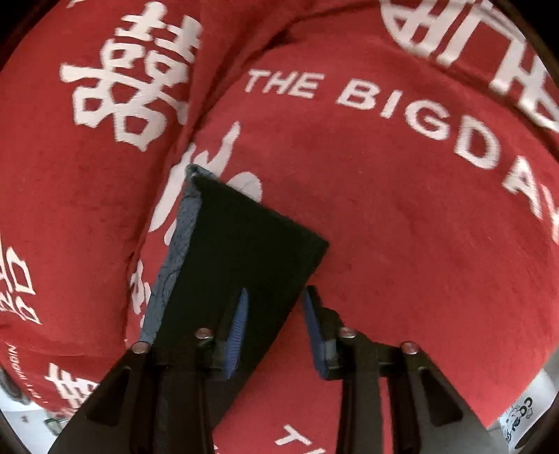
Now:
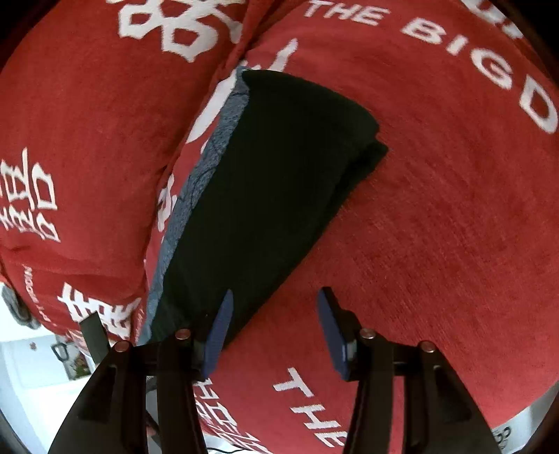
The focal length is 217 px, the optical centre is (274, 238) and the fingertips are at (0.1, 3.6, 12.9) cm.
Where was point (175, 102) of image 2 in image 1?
[133, 191]
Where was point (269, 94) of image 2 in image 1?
[217, 202]
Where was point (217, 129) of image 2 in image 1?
[176, 229]
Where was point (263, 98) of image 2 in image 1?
[213, 205]
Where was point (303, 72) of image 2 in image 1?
[247, 162]
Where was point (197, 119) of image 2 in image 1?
[156, 208]
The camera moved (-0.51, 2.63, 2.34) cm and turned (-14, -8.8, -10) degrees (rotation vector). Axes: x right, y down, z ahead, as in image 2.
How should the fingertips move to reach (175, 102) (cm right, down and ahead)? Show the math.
Same point in image 1: (133, 191)
Lens distortion: too large to triangulate
Depth ≈ 22.1 cm
Right of the camera ≈ -13.1 cm
Down from the camera ≈ -18.0 cm
Offset = (right, down, depth) - fingertips = (-13.1, -18.0, 22.1) - (0.1, 3.6, 12.9) = (-13.2, -21.6, 9.2) cm
Is that point where the fingertips would close? no
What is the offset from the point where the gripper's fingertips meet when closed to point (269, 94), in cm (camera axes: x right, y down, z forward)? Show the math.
Same point in image 1: (217, 202)
Lens distortion: too large to triangulate
Depth ≈ 13.2 cm
Right of the camera ≈ -0.4 cm
Down from the camera ≈ -10.4 cm
Offset = (right, down, depth) - fingertips = (-0.4, -10.4, 13.2) - (0.1, 3.6, 12.9) = (-0.5, -14.0, 0.3) cm
Is that point where the fingertips would close? no
